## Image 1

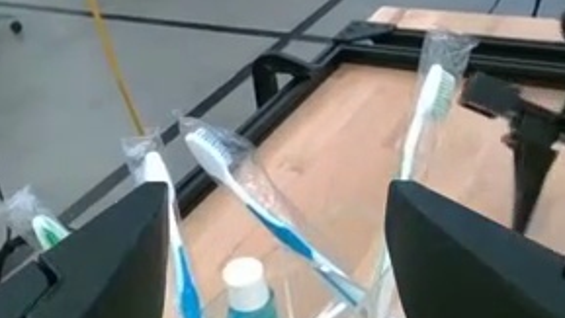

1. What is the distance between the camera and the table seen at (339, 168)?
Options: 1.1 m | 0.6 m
0.6 m
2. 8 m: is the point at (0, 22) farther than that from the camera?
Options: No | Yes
No
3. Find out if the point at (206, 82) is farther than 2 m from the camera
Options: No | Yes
Yes
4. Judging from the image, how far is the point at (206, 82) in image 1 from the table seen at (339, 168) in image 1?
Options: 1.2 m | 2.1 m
2.1 m
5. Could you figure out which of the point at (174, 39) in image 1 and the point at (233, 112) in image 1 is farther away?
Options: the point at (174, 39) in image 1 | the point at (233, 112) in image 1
the point at (174, 39) in image 1
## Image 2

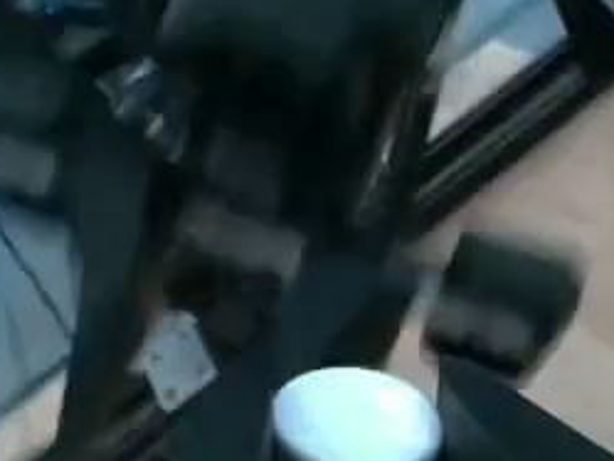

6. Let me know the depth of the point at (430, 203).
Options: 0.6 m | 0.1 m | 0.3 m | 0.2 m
0.6 m
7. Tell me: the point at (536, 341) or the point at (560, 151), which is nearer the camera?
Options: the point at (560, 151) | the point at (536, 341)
the point at (536, 341)
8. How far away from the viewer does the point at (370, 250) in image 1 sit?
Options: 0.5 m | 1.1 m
0.5 m
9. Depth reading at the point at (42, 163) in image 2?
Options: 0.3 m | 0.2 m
0.2 m
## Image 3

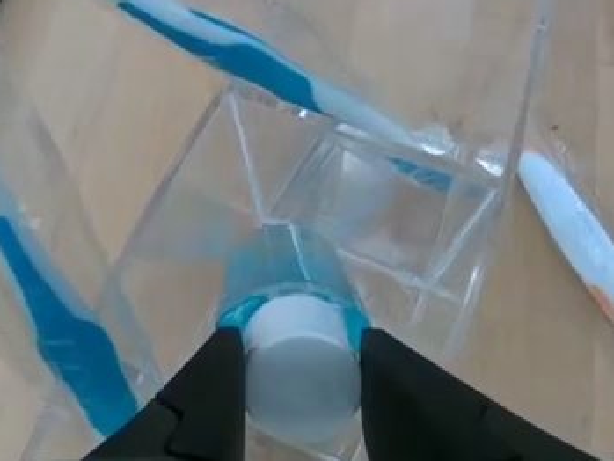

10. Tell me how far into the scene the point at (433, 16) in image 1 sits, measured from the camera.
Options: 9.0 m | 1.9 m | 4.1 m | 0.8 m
0.8 m
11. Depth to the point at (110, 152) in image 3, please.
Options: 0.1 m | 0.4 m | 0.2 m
0.2 m
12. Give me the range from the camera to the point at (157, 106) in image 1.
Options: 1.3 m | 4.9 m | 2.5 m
2.5 m
